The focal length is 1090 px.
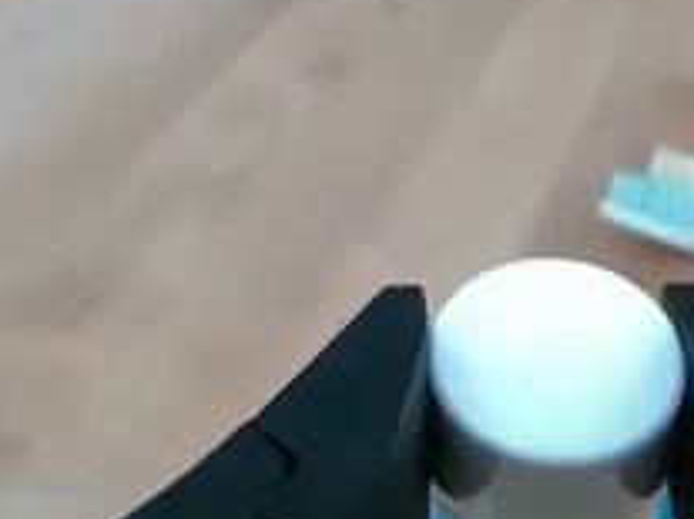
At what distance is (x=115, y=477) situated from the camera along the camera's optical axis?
0.284 m

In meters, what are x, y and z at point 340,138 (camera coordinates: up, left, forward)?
(0.043, 0.002, 0.379)

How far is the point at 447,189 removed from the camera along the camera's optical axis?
354 mm

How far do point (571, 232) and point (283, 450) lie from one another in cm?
26.9

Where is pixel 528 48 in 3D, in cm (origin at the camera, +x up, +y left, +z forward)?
(8.2, -7.0, 41.1)

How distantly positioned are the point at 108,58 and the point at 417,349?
1.209 feet

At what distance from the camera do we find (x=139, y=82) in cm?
41.9

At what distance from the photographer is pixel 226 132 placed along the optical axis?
1.276ft

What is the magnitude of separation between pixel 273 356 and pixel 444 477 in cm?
21.4

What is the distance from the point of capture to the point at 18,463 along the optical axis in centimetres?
29.1

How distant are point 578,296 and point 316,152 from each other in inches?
11.13

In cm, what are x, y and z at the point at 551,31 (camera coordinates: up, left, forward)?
(9.0, -8.1, 41.8)

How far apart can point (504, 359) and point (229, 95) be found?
327mm

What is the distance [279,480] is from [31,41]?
1.351ft

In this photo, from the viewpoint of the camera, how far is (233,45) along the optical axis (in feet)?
1.424

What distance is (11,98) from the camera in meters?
0.419

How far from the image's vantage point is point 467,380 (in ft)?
0.304

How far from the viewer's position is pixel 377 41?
16.68 inches
